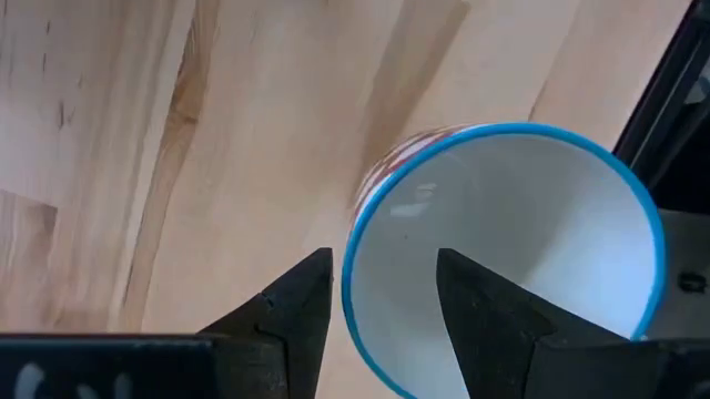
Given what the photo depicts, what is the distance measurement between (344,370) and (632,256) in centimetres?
17.2

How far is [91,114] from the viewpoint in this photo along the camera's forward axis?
18.3 cm

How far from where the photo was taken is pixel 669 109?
0.607ft

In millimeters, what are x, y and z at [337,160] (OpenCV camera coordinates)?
(-10, -23, 191)

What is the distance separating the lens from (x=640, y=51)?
0.593 ft

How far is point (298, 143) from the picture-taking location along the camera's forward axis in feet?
0.620

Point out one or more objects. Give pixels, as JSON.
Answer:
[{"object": "eighth mug", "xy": [511, 222]}]

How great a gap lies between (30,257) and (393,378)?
21.9cm

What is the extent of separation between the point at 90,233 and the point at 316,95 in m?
0.147

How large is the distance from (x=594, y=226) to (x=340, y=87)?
12.8 centimetres

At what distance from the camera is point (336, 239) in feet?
0.662

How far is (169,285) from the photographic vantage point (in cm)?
20.6

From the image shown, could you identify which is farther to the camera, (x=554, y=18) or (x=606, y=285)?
(x=554, y=18)

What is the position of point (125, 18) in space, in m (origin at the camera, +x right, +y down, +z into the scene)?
(-0.113, -0.090, 0.173)

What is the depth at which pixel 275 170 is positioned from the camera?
0.192m

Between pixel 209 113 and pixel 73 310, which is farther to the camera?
pixel 73 310

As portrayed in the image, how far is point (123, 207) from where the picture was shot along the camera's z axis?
0.195 metres

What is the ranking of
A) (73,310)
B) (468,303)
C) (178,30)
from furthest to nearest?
(73,310), (178,30), (468,303)
